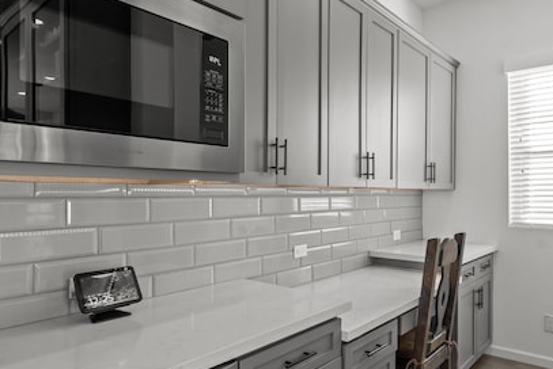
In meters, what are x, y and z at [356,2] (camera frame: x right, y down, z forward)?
(0.44, -0.98, 2.33)

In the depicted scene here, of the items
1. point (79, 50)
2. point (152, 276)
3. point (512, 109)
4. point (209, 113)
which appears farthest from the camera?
point (512, 109)

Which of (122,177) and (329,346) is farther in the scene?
(329,346)

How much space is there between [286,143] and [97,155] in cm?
87

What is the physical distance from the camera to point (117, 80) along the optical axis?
120 centimetres

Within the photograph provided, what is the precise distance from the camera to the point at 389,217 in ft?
10.7

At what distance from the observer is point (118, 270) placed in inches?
60.7

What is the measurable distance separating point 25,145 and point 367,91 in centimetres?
183

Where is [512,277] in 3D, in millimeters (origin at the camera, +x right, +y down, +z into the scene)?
(1866, 734, 3262)

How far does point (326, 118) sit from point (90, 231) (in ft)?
3.76

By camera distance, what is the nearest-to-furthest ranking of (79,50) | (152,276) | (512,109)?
(79,50)
(152,276)
(512,109)

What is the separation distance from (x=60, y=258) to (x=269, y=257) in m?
1.01

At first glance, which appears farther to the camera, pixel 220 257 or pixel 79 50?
pixel 220 257

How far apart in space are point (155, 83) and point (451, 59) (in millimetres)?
2891

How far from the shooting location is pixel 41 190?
56.9 inches

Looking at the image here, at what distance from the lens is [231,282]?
6.54 ft

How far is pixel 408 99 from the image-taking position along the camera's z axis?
9.39ft

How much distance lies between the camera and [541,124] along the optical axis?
314cm

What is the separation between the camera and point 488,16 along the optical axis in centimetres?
342

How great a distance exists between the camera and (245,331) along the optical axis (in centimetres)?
127

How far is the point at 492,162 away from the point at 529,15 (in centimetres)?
115

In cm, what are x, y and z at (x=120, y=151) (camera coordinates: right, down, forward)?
(-41, -9, 119)

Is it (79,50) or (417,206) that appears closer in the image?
(79,50)
